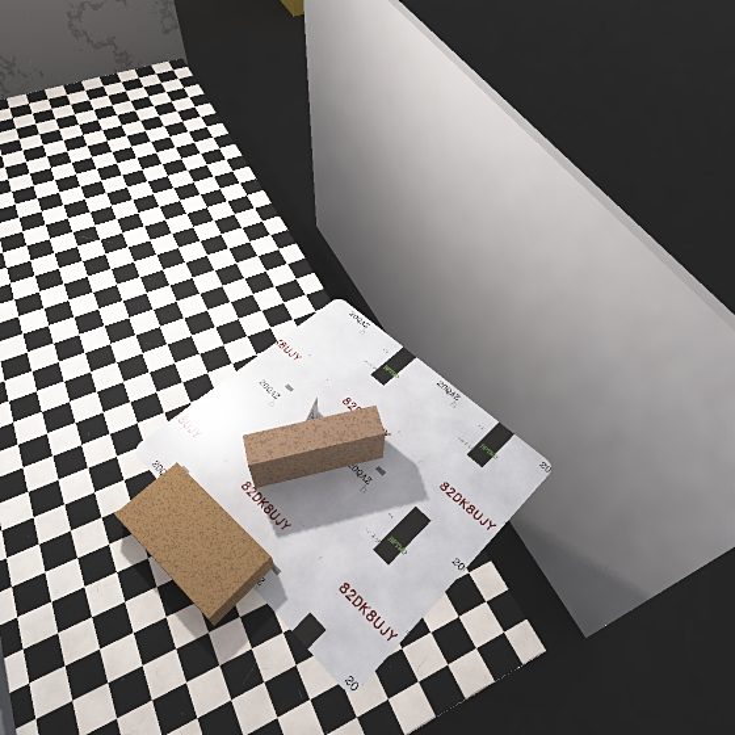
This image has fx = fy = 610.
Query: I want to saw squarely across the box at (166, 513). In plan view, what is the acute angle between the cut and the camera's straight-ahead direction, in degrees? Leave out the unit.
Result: 42
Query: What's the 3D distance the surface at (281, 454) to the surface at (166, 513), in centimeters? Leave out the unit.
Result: 17.9
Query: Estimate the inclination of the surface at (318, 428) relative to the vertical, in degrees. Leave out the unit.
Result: 90
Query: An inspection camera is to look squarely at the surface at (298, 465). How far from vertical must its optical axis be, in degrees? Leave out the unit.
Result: 90
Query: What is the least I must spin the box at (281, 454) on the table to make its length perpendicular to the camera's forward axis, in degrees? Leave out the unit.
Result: 15
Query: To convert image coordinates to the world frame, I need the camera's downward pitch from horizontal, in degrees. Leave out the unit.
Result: 56
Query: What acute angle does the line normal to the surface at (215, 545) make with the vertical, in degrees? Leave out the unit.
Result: 0
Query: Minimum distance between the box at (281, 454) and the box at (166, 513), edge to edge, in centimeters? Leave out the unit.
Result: 5.9
